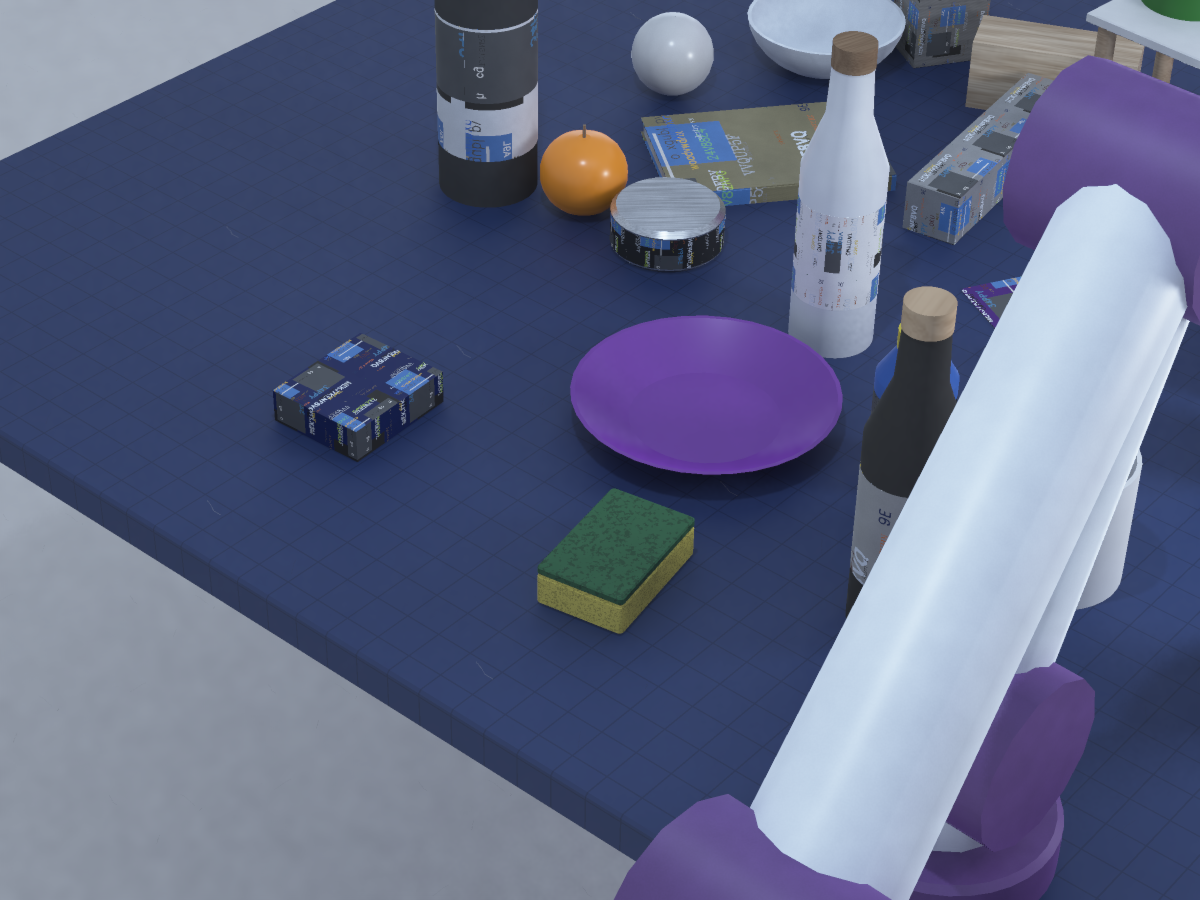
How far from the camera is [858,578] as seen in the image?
150.2 cm

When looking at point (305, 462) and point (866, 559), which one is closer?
point (866, 559)

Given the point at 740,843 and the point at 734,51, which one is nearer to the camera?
the point at 740,843

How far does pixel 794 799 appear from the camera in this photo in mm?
1044

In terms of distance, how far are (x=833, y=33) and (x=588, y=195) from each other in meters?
0.371

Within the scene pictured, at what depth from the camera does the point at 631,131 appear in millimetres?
2007

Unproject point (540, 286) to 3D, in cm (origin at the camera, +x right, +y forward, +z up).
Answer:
(-4.3, 182.6, 11.9)

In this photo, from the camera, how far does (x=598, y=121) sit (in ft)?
6.626

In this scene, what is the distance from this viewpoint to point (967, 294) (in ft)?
5.987

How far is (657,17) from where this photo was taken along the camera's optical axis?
6.651 feet

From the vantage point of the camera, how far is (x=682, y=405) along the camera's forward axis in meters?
1.704

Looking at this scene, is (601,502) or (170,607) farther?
(170,607)

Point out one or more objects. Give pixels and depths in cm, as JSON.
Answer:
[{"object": "bowl", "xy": [815, 26], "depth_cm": 213.4}, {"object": "sponge", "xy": [615, 560], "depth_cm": 153.1}]

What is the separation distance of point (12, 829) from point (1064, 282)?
1614 millimetres

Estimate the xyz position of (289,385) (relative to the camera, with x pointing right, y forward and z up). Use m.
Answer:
(-0.207, 1.677, 0.043)

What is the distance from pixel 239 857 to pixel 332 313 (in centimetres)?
85.4

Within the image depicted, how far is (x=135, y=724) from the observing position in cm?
261.7

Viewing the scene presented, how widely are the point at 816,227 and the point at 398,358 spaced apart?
0.296 metres
